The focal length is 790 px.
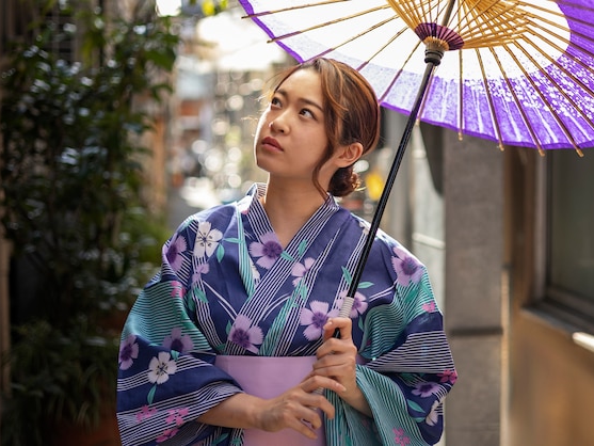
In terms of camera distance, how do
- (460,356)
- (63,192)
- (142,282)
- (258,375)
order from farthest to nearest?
(142,282) → (63,192) → (460,356) → (258,375)

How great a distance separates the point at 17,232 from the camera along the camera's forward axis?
521 cm

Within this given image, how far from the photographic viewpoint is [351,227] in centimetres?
225

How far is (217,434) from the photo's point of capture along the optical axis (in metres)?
2.13

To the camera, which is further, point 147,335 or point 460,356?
point 460,356

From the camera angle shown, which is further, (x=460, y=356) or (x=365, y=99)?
(x=460, y=356)

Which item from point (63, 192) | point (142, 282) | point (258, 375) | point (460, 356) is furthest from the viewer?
point (142, 282)

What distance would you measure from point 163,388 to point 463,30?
1.27 m

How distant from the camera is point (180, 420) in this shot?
2007 millimetres

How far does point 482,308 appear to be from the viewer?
13.9 feet

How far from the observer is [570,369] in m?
4.11

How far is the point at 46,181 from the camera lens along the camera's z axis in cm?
532

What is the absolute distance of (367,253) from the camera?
2044 millimetres

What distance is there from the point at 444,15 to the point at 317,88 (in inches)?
16.0

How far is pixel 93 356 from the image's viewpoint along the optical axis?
16.4 ft

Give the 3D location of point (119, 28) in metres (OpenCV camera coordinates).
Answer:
(-1.30, -1.42, 5.82)

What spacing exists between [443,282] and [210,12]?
2258 mm

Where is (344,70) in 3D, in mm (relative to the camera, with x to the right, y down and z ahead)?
(133, -422, 2195)

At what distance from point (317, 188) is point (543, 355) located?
2.81 m

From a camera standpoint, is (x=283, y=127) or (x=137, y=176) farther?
(x=137, y=176)

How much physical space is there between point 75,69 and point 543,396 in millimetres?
3653

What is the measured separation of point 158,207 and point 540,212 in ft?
38.3

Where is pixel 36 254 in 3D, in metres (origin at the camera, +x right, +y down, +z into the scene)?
(-1.85, 0.22, 5.66)
